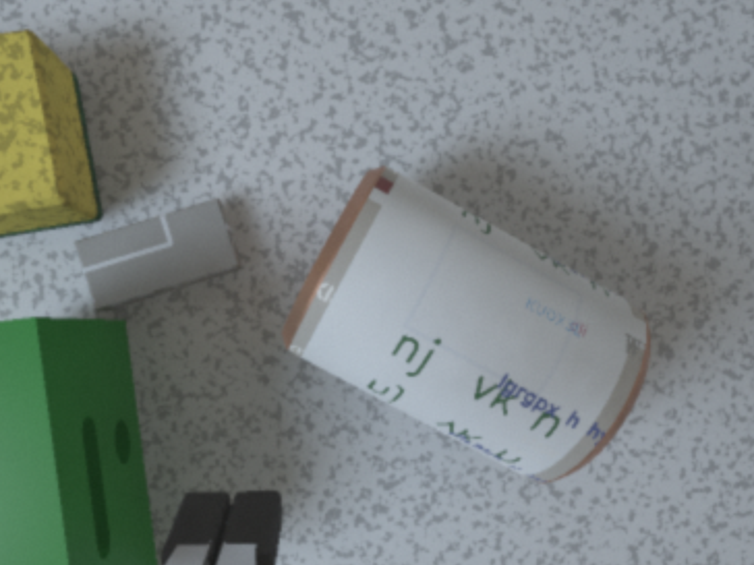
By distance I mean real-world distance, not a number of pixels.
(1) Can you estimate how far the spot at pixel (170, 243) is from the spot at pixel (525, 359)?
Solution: 143 mm
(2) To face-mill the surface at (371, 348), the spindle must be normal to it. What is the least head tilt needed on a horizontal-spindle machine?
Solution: 52 deg
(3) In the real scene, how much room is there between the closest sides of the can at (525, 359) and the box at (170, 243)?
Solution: 29 mm
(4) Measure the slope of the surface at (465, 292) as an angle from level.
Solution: 9 deg
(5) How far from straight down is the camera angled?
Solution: 7 deg
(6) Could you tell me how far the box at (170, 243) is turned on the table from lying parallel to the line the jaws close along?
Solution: 16 deg
